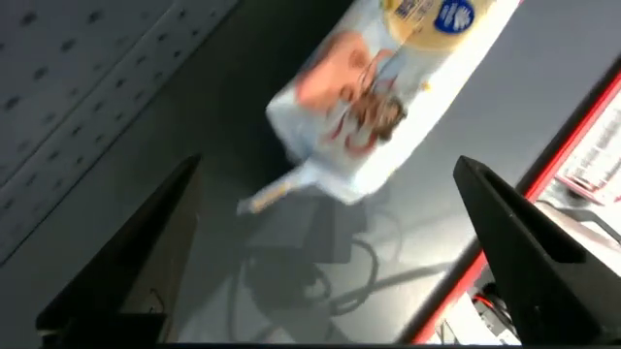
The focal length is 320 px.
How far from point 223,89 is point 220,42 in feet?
0.150

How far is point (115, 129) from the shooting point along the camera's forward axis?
0.908 ft

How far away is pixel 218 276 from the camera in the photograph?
264 millimetres

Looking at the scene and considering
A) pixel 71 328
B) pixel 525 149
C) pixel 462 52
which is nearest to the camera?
pixel 71 328

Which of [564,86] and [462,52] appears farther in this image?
[564,86]

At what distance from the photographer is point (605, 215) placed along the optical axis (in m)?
1.041

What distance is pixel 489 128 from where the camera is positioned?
0.827 ft

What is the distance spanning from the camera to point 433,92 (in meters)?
0.165

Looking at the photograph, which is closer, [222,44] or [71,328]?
[71,328]

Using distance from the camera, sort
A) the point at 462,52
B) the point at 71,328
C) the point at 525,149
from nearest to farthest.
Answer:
the point at 71,328
the point at 462,52
the point at 525,149

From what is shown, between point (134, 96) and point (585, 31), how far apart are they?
369 mm

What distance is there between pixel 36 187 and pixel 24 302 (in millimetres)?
108

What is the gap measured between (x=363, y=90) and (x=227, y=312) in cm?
20.2

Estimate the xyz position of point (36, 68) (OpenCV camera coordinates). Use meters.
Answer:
(-0.177, -0.073, 0.205)

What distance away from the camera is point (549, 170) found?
0.241 metres

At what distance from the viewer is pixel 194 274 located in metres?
0.267

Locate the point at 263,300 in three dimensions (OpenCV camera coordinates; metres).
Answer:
(-0.038, 0.096, 0.256)

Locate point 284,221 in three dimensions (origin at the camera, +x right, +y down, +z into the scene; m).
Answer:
(-0.021, 0.034, 0.265)

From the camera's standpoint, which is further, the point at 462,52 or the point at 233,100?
the point at 233,100

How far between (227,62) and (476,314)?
0.966 metres

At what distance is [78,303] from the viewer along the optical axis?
0.222 ft

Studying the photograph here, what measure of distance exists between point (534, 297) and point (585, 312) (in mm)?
17

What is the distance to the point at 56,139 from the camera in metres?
0.243
